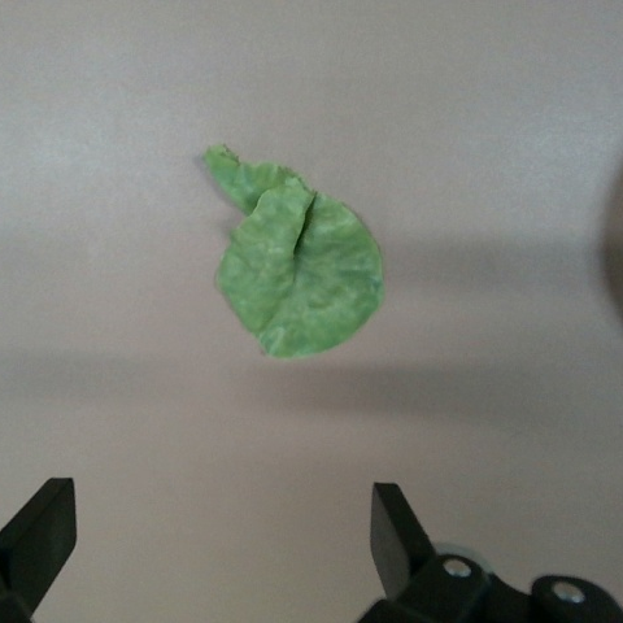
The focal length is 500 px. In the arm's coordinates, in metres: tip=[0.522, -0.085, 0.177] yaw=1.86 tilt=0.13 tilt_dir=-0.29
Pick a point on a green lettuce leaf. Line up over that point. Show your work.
Green lettuce leaf: pixel (299, 273)
Where the gripper would land: (259, 356)
Offset right in the picture ≈ 0.027 m
Offset up in the picture ≈ 0.057 m
Picture right, in the arm's axes = (cos(yaw), sin(yaw)) = (cos(1.86), sin(1.86)) = (-0.285, 0.958)
Picture up, in the arm's axes = (-sin(yaw), cos(yaw)) = (-0.958, -0.285)
Move = offset right × picture right + offset up × picture up = 0.027 × (-0.285, 0.958) + 0.057 × (-0.958, -0.285) = (-0.062, 0.010) m
New position = tip + move = (0.522, -0.085) + (-0.062, 0.010) = (0.460, -0.075) m
Length of the move = √((-0.062)² + 0.010²) = 0.063 m
Lined up to begin with (within 0.02 m)? 0.063 ≥ 0.02, so no
